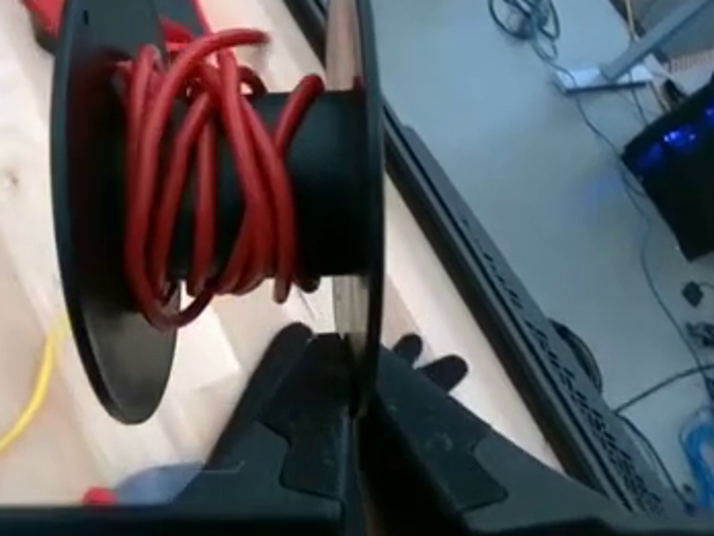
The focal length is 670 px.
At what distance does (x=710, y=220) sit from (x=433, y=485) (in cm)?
254.6

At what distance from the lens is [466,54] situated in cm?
224.5

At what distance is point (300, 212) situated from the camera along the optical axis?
0.320 ft

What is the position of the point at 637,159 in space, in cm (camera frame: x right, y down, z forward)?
(97.8, -38.5, 243.9)

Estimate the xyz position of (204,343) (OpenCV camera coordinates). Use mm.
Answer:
(-81, 40, 345)

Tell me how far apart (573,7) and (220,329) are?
2.960 meters

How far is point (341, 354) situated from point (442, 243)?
0.388 m

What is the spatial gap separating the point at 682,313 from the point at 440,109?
98.5cm

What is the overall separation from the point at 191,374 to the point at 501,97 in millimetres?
2072

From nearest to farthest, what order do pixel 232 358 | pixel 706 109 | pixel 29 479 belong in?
pixel 29 479 → pixel 232 358 → pixel 706 109

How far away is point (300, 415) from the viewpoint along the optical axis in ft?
0.249

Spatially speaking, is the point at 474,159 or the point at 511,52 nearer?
the point at 474,159

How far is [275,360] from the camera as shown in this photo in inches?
14.00

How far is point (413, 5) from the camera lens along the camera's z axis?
2.213 metres

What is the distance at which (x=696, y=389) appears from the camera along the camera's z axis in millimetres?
2001

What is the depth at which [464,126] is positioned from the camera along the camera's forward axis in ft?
6.672

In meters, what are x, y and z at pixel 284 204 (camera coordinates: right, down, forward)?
(-0.011, -0.009, 0.094)

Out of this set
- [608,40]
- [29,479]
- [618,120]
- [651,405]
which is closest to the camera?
[29,479]

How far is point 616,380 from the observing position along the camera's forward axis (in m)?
1.837

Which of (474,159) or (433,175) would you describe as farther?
(474,159)

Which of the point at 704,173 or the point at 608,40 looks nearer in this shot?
the point at 704,173

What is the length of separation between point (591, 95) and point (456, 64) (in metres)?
0.682

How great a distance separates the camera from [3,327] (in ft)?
0.953
